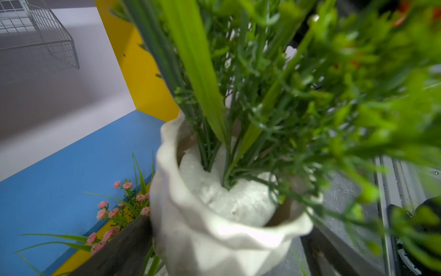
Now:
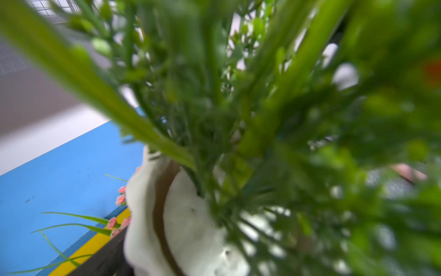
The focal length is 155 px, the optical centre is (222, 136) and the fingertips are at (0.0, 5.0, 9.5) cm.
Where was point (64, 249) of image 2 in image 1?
[44, 269]
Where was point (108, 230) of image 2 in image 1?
[88, 246]
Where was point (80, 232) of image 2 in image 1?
[59, 250]
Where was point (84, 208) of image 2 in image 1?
[60, 226]
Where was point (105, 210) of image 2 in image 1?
[84, 228]
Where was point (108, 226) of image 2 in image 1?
[87, 242]
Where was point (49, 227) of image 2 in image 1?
[28, 248]
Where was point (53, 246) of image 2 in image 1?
[32, 267]
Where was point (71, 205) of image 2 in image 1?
[46, 226]
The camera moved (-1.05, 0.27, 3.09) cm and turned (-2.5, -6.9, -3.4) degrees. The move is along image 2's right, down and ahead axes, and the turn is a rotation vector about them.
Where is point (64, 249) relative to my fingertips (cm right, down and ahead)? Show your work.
Same point in image 1: (44, 269)
Lens distortion: small
Without the rotation = (44, 269) rotated by (2.5, 6.9, 3.4) degrees = (81, 235)
Parallax in x = 81 - 64 = 17 px
Pixels from centre = 81 - 222 = -141 px
Depth = (focal length * move right - pixels from centre * move ahead) / parallax = (155 * (-1.05) - (-141) * 3.09) / 17 = (-162.75 - (-435.69)) / 17 = 272.94 / 17 = 16.1 cm
Right of the camera ≈ -16.5 cm
Down from the camera ≈ 11.1 cm
Offset = (right, down, depth) - fingertips = (-16.5, 11.1, 16.1) - (0.0, 5.0, 9.5) = (-16.5, 6.1, 6.6) cm
Is that point where the fingertips would close? no
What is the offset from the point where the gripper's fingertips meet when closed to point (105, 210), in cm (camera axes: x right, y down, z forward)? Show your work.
Same point in image 1: (84, 228)
Lens distortion: small
Without the rotation = (84, 228) rotated by (2.5, 6.9, 3.4) degrees = (113, 204)
Parallax in x = 113 - 105 = 8 px, too small to triangulate
Estimated depth ≈ 19.0 cm
Right of the camera ≈ -14.3 cm
Down from the camera ≈ 8.6 cm
Offset = (right, down, depth) - fingertips = (-14.3, 8.6, 19.0) - (0.0, 5.0, 9.5) = (-14.3, 3.6, 9.5) cm
Is that point where the fingertips would close? no
